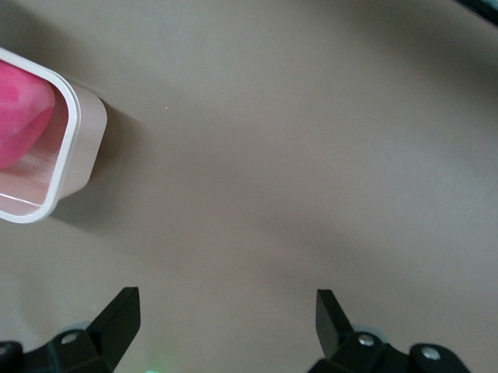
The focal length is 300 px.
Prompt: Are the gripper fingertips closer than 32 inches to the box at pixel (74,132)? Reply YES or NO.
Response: YES

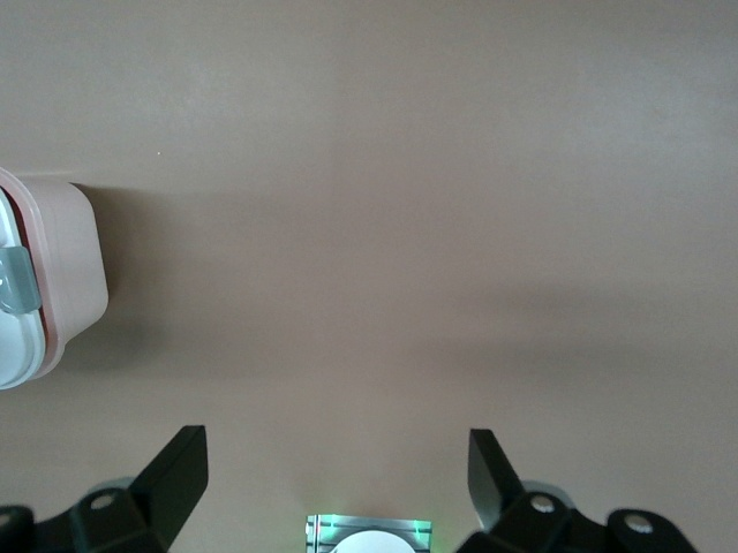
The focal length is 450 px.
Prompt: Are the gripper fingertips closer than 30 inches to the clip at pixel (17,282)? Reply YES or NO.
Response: YES

